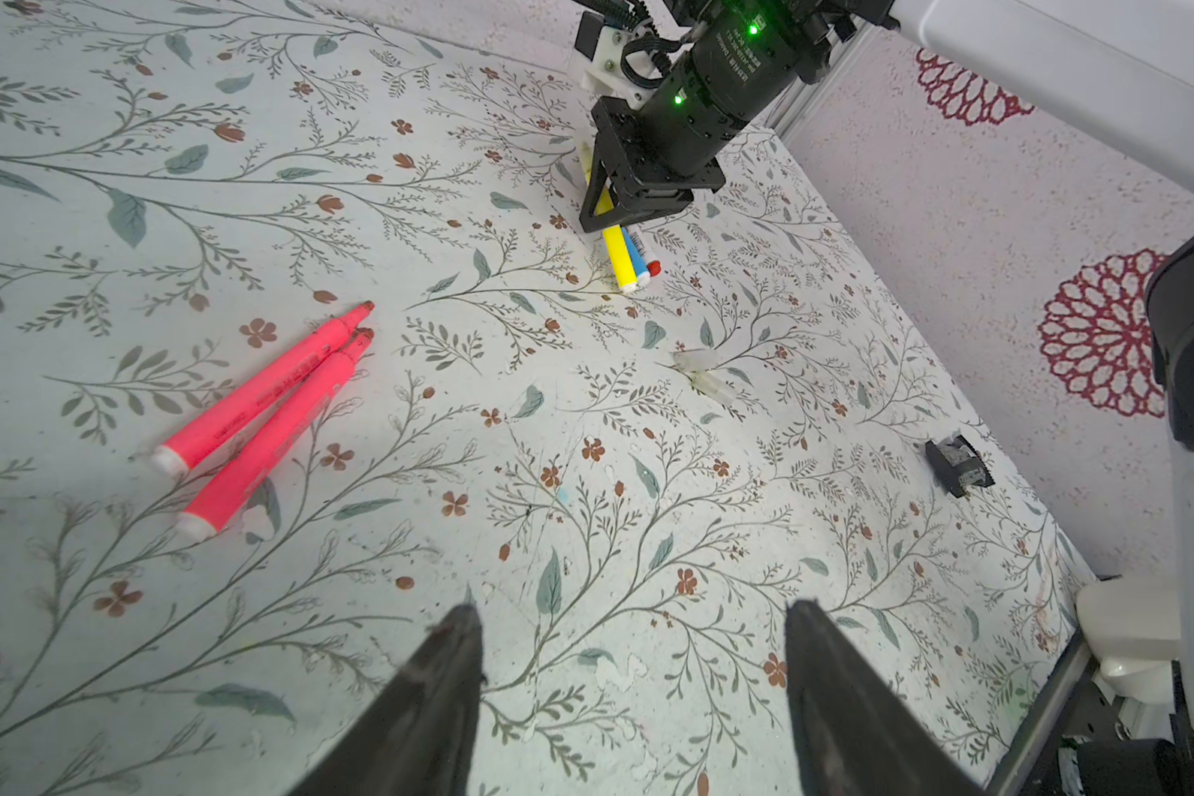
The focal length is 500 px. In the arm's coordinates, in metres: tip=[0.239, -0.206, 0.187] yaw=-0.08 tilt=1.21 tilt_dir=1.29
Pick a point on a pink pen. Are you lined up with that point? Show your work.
Pink pen: at (228, 416)
Spot straight below the gripper: (431, 728)
Offset right in the image ≈ -0.121 m
Offset up in the image ≈ 0.107 m
Image right, in the arm's axes = (cos(yaw), sin(yaw)) = (cos(-0.08), sin(-0.08)) = (0.997, -0.080)
Image up, in the arm's axes = (-sin(yaw), cos(yaw)) = (0.080, 0.997)
Move = offset right · image right + offset up · image up = -0.121 · (0.997, -0.080) + 0.107 · (0.080, 0.997) = (-0.112, 0.116) m
Goal = tip + move = (0.239, -0.206) + (-0.112, 0.116) = (0.127, -0.090) m
Distance to move = √((-0.112)² + 0.116²) = 0.161 m
Lined up (within 0.02 m)? 0.161 ≥ 0.02, so no
